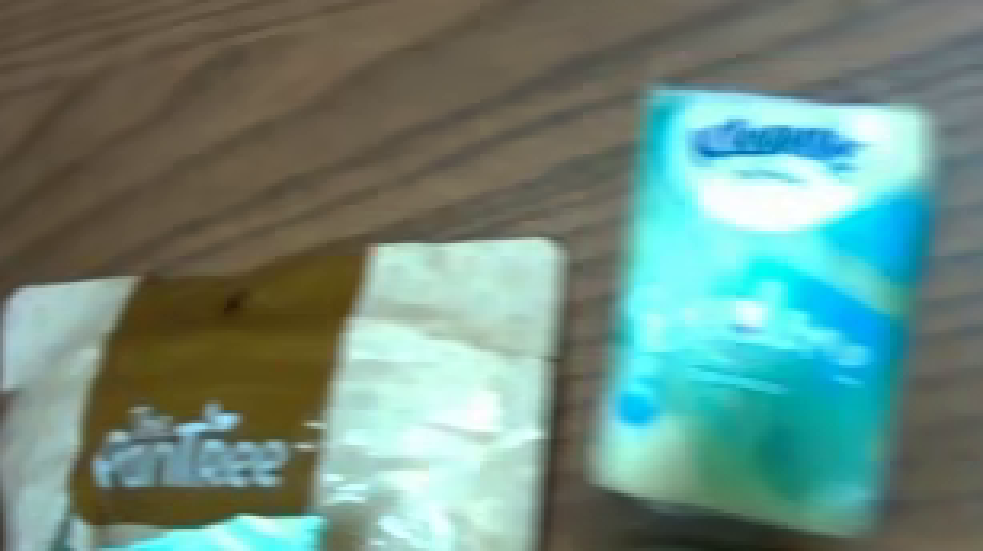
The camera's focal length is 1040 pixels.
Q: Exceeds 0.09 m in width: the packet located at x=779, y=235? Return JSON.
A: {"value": false}
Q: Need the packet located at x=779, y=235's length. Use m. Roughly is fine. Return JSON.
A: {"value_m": 0.07}
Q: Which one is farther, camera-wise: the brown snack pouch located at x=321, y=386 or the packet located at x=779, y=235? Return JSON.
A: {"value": "brown snack pouch"}
